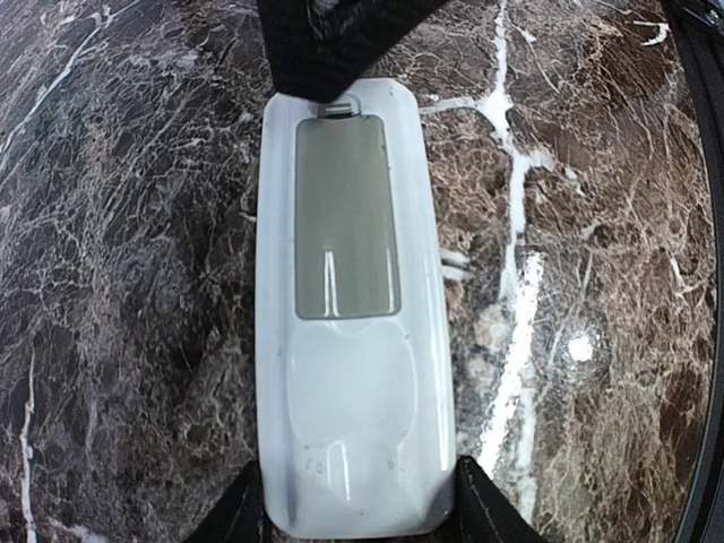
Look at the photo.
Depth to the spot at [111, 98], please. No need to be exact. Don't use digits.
fourteen centimetres
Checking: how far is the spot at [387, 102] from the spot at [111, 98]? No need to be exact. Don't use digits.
thirteen centimetres
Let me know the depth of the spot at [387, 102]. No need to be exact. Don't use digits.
eleven centimetres
